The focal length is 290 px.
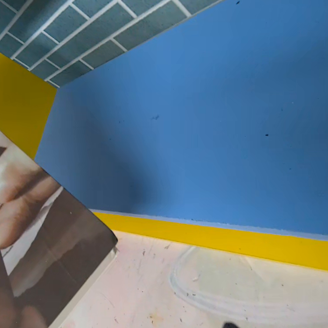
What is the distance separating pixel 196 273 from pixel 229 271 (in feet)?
0.138

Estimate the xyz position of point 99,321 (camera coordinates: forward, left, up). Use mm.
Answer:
(450, 104, -233)

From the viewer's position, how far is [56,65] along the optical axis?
563 millimetres

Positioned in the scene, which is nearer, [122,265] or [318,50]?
[318,50]

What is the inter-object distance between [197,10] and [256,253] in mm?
291

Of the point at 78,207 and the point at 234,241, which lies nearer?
the point at 78,207

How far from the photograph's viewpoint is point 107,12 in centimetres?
43.0

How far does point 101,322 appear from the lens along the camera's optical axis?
446 mm

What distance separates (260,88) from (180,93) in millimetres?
77

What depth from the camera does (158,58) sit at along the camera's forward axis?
34.1cm

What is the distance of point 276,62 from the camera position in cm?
24.4

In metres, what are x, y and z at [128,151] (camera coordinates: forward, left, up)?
(0.317, 0.041, 0.012)

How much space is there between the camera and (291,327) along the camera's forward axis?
30.8 centimetres

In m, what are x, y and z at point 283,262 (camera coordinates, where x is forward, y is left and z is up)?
(0.327, -0.112, -0.091)

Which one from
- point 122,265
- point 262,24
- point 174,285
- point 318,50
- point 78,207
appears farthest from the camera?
point 122,265

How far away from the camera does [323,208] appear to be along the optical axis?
0.620 feet

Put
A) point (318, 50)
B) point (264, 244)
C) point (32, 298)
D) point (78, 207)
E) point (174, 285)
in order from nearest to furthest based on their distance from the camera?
1. point (32, 298)
2. point (78, 207)
3. point (318, 50)
4. point (264, 244)
5. point (174, 285)

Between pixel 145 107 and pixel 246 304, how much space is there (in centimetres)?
22.1

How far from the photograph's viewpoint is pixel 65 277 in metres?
0.180

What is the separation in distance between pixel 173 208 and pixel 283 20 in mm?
159

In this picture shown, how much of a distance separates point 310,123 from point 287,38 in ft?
0.230

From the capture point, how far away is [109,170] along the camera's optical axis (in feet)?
1.069
